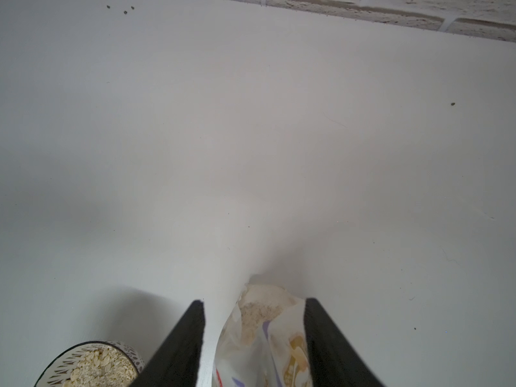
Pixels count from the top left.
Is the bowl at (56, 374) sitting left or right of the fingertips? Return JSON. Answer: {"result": "left"}
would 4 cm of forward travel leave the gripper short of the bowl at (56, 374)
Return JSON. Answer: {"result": true}
